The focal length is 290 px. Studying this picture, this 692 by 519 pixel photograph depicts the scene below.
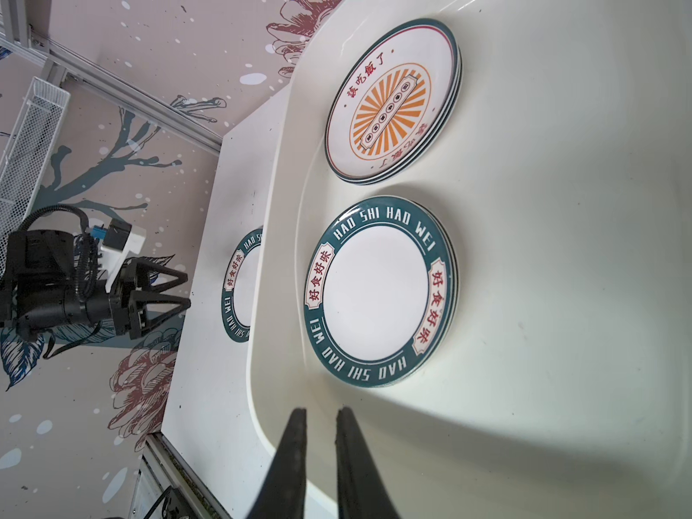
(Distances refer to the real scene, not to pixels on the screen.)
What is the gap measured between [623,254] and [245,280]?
48.6cm

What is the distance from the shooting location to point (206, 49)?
542 millimetres

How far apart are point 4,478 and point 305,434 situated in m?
0.820

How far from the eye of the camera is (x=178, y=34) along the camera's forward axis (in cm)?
51.5

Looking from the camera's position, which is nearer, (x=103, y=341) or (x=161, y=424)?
(x=103, y=341)

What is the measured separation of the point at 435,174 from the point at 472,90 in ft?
0.275

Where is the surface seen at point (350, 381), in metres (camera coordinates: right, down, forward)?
(0.003, 0.110, 0.286)

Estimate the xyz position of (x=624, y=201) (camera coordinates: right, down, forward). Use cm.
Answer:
(17.9, -3.5, 20.5)

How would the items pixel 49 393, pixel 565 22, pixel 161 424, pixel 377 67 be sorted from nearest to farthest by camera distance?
pixel 565 22
pixel 377 67
pixel 49 393
pixel 161 424

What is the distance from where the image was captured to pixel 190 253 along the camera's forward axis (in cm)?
75.9

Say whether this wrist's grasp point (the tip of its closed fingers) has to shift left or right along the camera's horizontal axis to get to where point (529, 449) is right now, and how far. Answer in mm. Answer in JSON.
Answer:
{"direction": "right", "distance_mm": 132}

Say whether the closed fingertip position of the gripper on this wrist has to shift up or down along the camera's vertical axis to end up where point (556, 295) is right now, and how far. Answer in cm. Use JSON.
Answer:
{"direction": "up", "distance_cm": 2.6}

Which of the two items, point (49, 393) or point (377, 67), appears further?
point (49, 393)

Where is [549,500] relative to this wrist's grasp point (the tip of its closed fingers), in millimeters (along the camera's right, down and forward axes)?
(131, 88, 96)

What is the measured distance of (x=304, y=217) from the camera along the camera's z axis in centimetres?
37.6

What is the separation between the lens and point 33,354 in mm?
527

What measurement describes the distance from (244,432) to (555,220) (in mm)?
454

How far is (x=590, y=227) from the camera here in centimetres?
21.3

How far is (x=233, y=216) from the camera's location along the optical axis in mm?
614

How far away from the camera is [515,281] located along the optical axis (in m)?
0.239

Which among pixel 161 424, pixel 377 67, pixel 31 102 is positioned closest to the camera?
pixel 377 67

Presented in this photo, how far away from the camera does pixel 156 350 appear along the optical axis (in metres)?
0.688

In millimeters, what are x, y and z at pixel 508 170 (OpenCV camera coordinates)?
(137, -71, 260)

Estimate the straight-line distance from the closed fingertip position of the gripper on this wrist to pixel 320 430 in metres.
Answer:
0.223

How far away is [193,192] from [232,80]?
305 mm

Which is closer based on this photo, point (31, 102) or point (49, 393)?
point (31, 102)

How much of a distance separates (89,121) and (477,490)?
2.925 ft
